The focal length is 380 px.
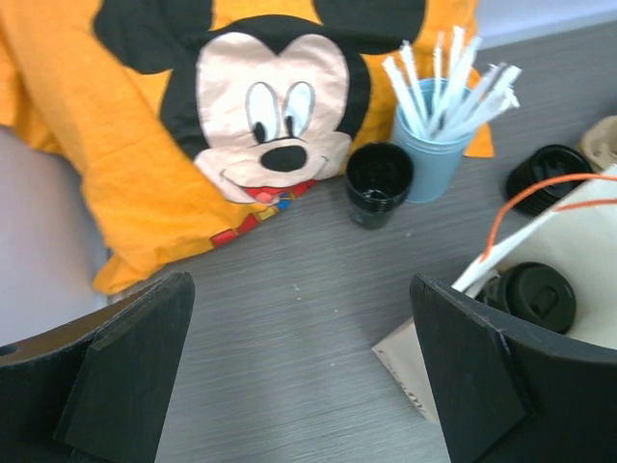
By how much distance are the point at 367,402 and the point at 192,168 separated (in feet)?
1.244

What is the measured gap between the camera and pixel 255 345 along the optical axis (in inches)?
20.82

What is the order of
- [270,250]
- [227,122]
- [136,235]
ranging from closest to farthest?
[227,122] < [136,235] < [270,250]

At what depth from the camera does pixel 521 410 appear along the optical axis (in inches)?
2.92

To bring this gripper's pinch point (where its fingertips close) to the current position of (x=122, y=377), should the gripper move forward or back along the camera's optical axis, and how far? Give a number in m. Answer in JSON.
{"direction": "back", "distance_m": 0.057}

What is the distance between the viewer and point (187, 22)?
42.5 cm

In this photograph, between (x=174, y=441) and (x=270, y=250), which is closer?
(x=174, y=441)

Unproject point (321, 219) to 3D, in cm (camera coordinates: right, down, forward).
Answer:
(1.9, -2.2, 59.7)

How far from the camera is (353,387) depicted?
0.500 m

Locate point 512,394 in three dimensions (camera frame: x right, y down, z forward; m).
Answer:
(0.042, 0.033, 0.077)

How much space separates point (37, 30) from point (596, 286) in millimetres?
680

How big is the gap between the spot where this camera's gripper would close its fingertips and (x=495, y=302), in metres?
0.352

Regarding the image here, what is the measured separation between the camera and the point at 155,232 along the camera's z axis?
1.671 ft

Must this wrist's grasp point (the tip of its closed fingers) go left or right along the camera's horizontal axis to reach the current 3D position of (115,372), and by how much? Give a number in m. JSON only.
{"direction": "left", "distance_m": 0.043}

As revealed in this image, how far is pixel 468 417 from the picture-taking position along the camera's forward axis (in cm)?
9.8

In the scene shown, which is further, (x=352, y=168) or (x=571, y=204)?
(x=352, y=168)

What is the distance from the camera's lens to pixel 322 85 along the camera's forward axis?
19.15 inches

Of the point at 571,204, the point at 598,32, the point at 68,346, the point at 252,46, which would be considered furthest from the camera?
the point at 598,32

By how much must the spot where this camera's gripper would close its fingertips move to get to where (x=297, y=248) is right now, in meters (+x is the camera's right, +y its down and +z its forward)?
(-0.015, 0.004, 0.431)

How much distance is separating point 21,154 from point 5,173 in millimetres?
49

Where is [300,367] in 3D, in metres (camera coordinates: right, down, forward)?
(-0.012, 0.183, 0.514)

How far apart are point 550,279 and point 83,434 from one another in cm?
46.3

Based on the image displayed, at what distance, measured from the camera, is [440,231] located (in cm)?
57.8

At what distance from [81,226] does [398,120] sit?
51.5 cm

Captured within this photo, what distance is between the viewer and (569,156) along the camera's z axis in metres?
0.530

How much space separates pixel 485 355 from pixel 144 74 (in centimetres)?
46.3

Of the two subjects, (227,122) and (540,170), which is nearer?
(227,122)
